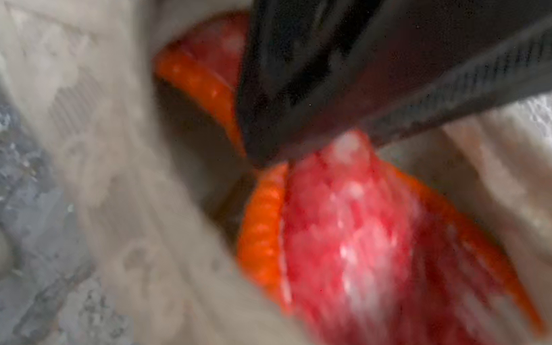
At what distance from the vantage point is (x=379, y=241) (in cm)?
7.4

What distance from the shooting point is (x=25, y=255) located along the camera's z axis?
14.7 cm

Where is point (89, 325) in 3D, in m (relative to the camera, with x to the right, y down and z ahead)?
(-0.046, 0.038, 0.135)

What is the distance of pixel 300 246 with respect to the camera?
7.3 cm

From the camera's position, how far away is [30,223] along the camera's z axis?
152mm

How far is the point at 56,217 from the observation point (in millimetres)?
152

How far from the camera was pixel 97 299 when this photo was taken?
13.8cm

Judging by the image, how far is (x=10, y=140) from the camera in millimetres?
166

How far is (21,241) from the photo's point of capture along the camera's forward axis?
0.149 m

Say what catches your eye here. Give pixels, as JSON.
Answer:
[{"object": "seated insole", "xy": [358, 256]}]
